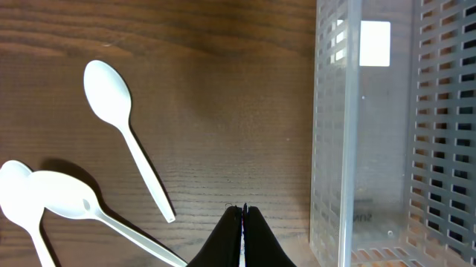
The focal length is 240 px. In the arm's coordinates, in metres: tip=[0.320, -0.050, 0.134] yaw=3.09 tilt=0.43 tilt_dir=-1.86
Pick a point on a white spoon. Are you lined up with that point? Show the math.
White spoon: pixel (22, 208)
Going straight down, the gripper lands at: (222, 162)
Offset right in the picture: about -0.184 m
Offset up in the picture: about -0.042 m
Picture right, in the arm's axes = (cos(yaw), sin(yaw)) = (cos(3.09), sin(3.09)) = (-0.999, 0.052)
Picture up, in the arm's axes = (-sin(yaw), cos(yaw)) = (-0.052, -0.999)
Move = offset right * picture right + offset up * picture up = -0.184 * (-0.999, 0.052) + (-0.042) * (-0.052, -0.999) = (0.186, 0.032) m
Goal = tip + move = (0.320, -0.050) + (0.186, 0.032) = (0.506, -0.018) m
Distance to move = sqrt(0.186^2 + 0.032^2) = 0.189 m
Lined up (within 0.02 m)? 0.189 >= 0.02, so no
